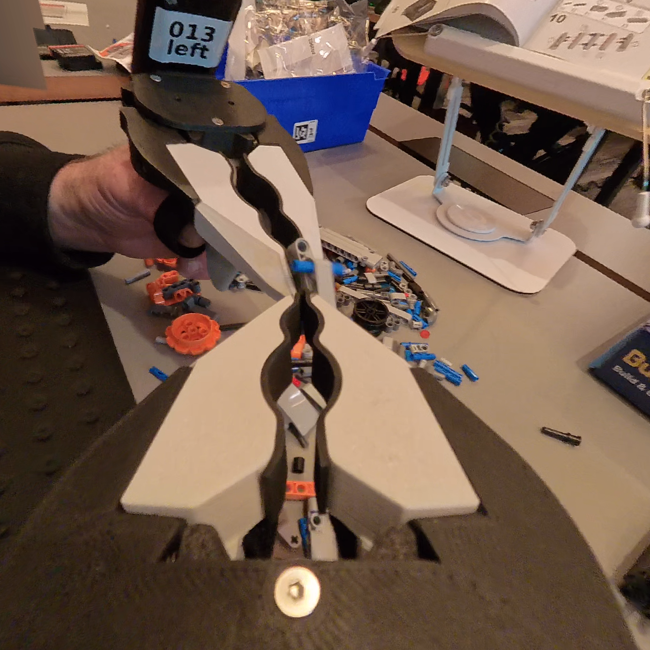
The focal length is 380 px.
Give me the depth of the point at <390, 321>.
Roughly 330 millimetres from the viewpoint.
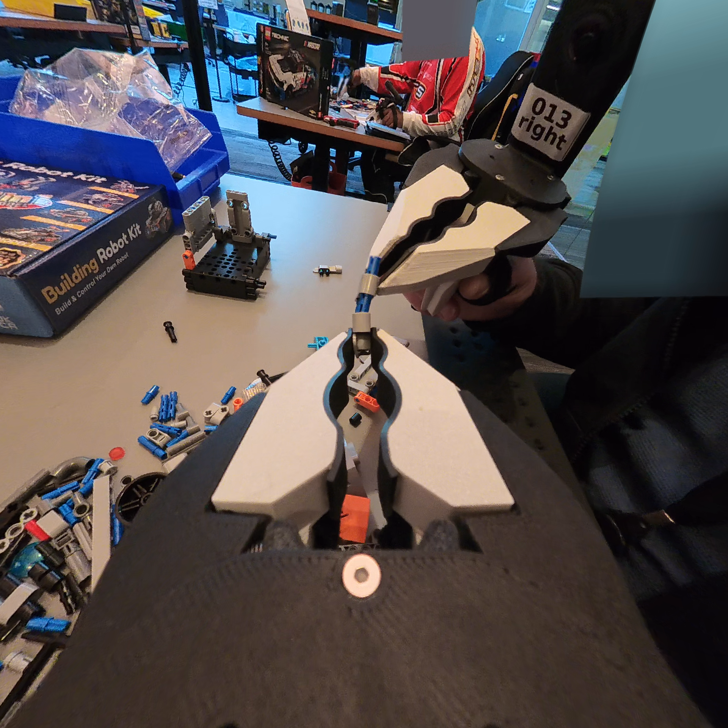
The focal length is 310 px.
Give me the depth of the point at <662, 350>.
Roughly 233 millimetres from the viewpoint.
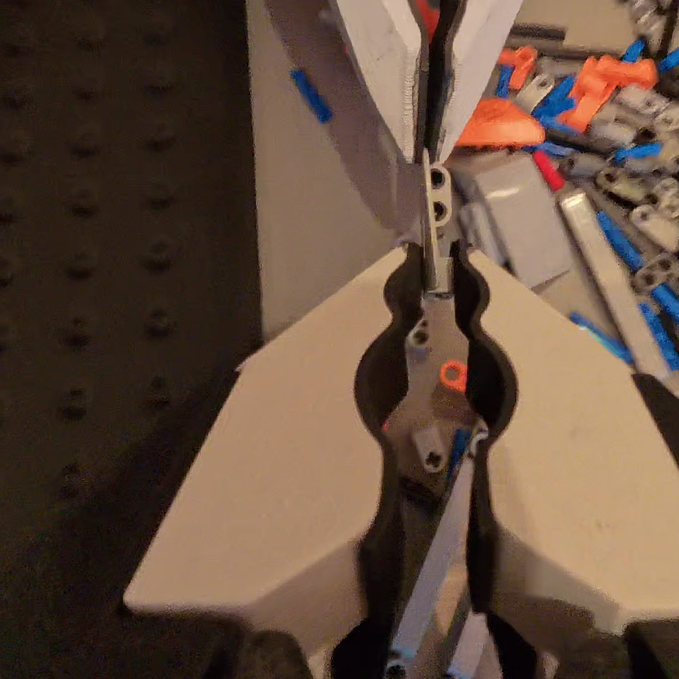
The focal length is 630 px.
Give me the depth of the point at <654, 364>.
Roughly 184 millimetres from the viewpoint.
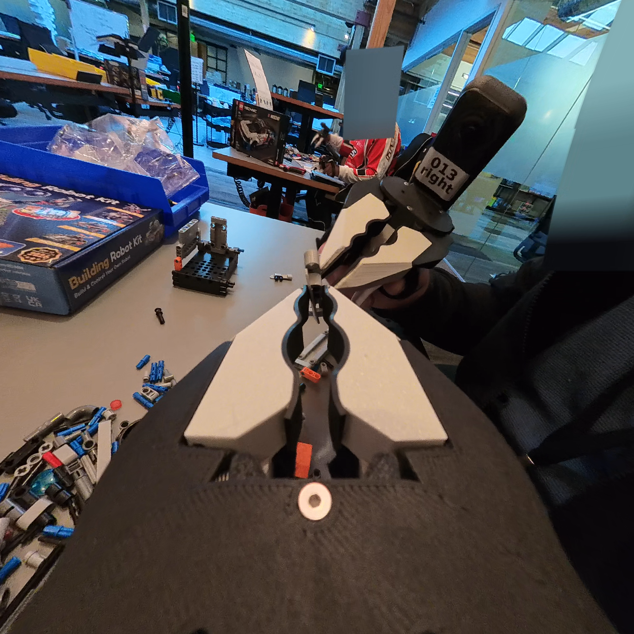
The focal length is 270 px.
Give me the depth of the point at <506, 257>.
Roughly 3601 millimetres from the viewpoint.
